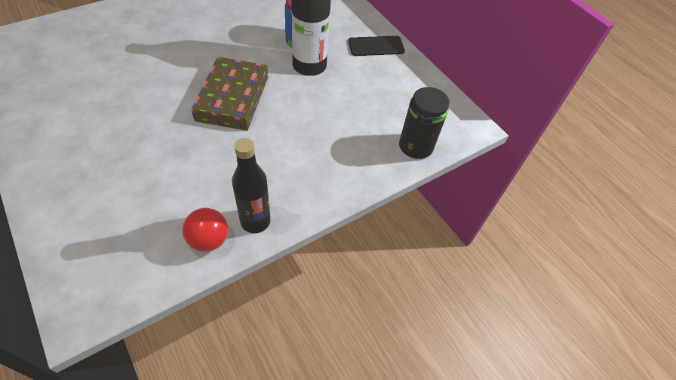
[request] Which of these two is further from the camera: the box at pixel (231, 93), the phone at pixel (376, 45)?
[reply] I think the phone.
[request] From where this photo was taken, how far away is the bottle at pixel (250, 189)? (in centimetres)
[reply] Estimated at 77.8 centimetres.
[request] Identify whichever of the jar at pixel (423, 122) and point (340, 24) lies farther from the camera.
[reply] The more distant is point (340, 24).
